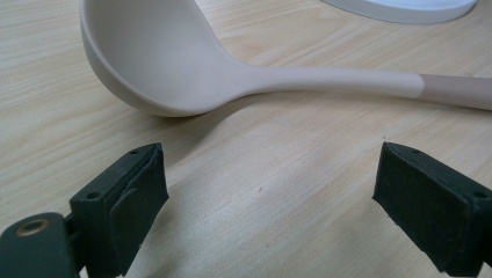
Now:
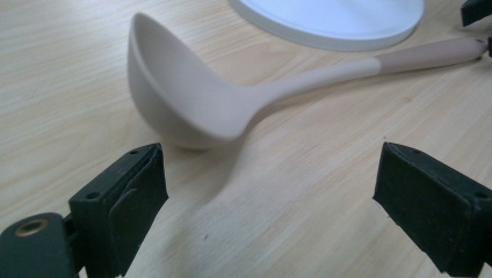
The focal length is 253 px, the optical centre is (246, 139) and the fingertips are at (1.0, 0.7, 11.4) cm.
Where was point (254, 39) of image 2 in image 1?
[303, 5]
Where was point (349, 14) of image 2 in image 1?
out of view
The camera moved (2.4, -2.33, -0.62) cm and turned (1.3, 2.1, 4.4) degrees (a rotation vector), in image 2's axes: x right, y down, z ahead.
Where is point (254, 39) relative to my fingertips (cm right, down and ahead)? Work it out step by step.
Match in image 1: (303, 5)
Lens distortion: small
With the camera's turn undone = (303, 5) rotated by (-1.3, -2.1, -4.4) degrees = (283, 10)
Shift in x = 283 - 254 = 29 px
Pixels from centre = 283 - 246 = 37 px
Depth = (focal length * move right - pixels from centre * move ahead) / shift = (253 * 2.4 - 37 * (-0.62)) / 29 = (607.2 - (-22.94)) / 29 = 630.14 / 29 = 21.7 cm
Right of the camera = (x - centre x) * depth / focal length = (254 - 246) * 21.7 / 253 = 0.7 cm
Down from the camera = (y - centre y) * depth / focal length = (39 - 139) * 21.7 / 253 = -8.6 cm
From the fingertips = (right, down, depth) - fingertips = (0.7, -8.6, 21.7) - (1.0, 0.7, 11.4) = (-0.3, -9.3, 10.3) cm
Would the fingertips close on that exact spot? no
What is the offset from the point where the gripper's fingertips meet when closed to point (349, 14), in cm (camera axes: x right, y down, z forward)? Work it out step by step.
Match in image 1: out of view, so can't triangulate
Depth ~ 23.1 cm
Right of the camera ~ 9.6 cm
Down from the camera ~ -11.5 cm
From the fingertips = (right, down, depth) - fingertips = (9.6, -11.5, 23.1) - (1.0, 0.7, 11.4) = (8.6, -12.2, 11.7) cm
Would the fingertips close on that exact spot? no
